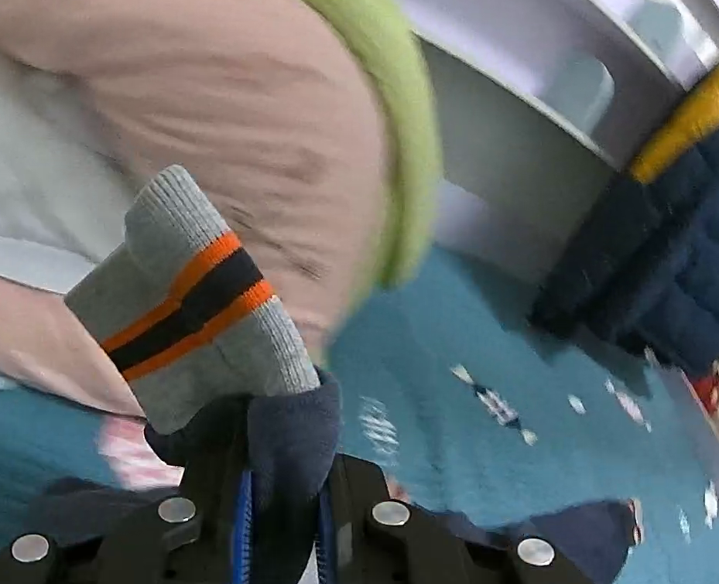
(1) How far from the spot at (5,485) is the spot at (485,390)?
(a) 987mm
(b) 451mm
(c) 1459mm
(d) 667mm
Solution: (d) 667mm
(2) What distance separates the spot at (251,194) from the camera?
(a) 212mm
(b) 324mm
Solution: (b) 324mm
(3) i need the depth for the spot at (342,257)
(a) 745mm
(b) 379mm
(c) 1465mm
(d) 2879mm
Solution: (b) 379mm
